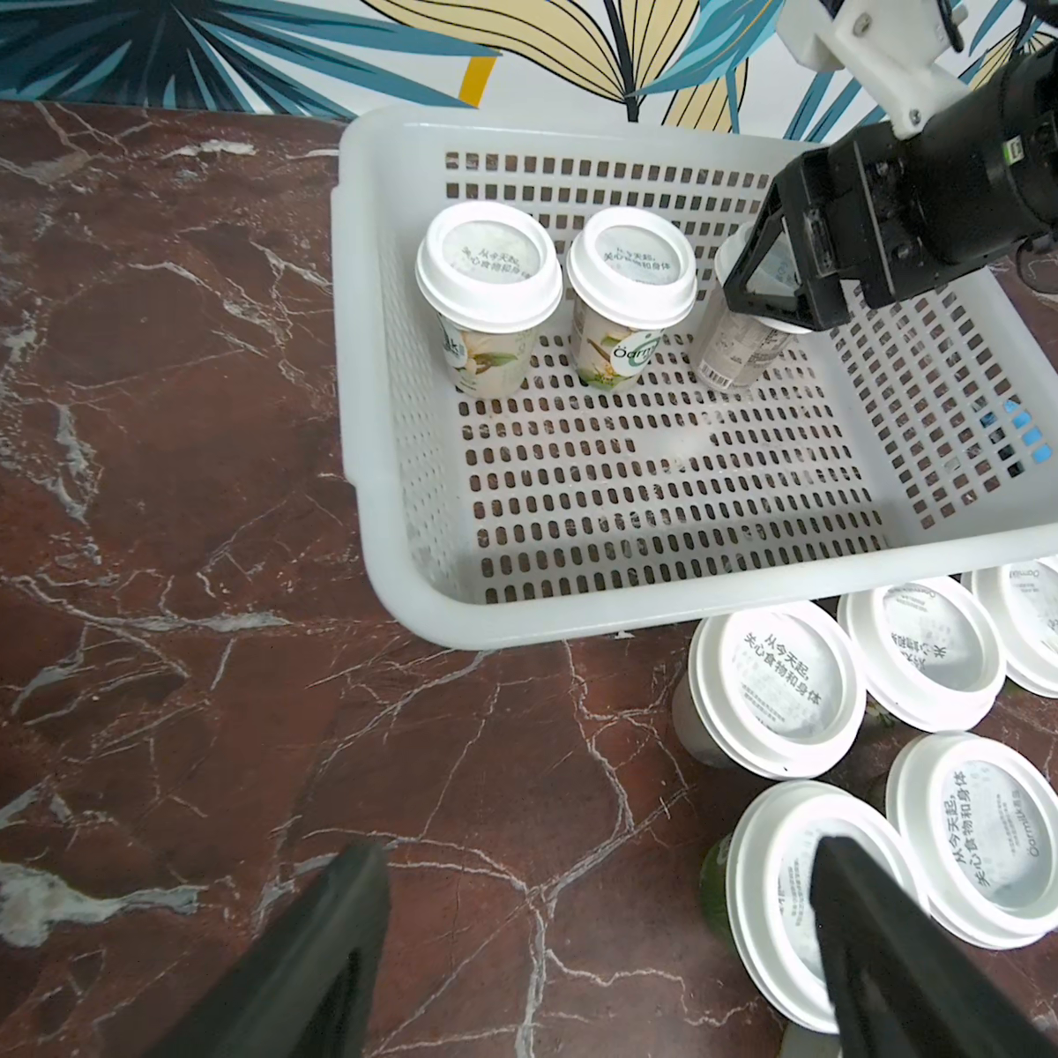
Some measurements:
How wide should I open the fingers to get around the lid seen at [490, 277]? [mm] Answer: Around 70 mm across.
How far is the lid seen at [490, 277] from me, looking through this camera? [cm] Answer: It's 30.2 cm away.
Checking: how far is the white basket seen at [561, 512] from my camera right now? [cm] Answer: Close to 32.8 cm.
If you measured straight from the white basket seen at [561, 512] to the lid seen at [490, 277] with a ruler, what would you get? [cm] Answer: Approximately 12.0 cm.
